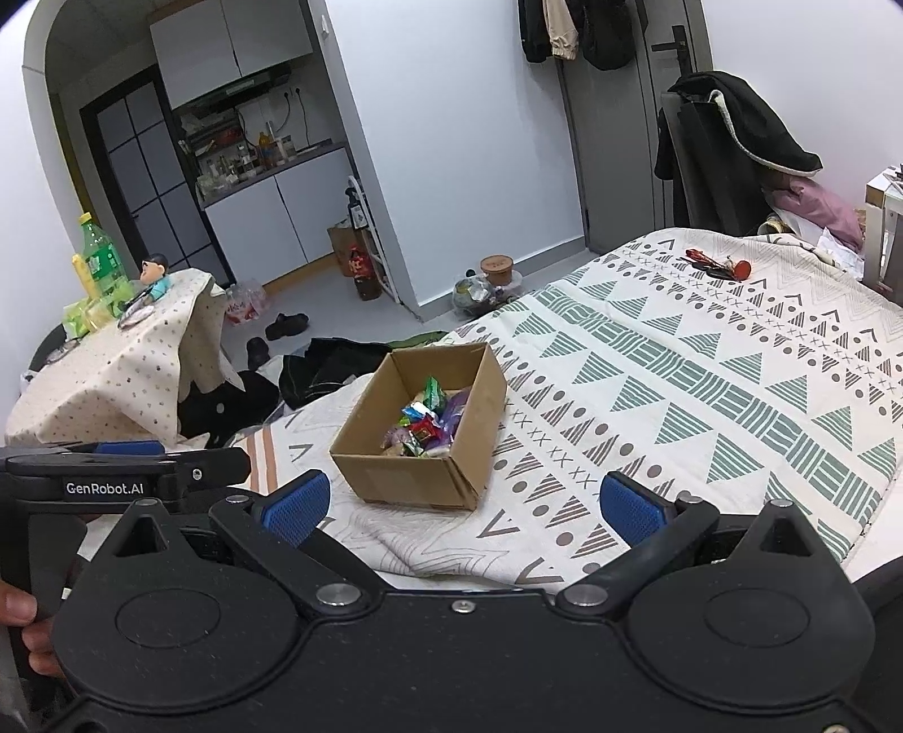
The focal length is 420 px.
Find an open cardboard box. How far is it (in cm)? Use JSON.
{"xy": [412, 482], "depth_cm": 43.6}
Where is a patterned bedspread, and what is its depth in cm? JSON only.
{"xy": [706, 384], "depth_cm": 49.7}
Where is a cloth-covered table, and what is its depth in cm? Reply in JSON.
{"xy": [108, 361], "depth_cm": 46.6}
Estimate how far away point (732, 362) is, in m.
0.51
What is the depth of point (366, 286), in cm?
200.1
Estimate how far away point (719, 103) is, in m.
0.71
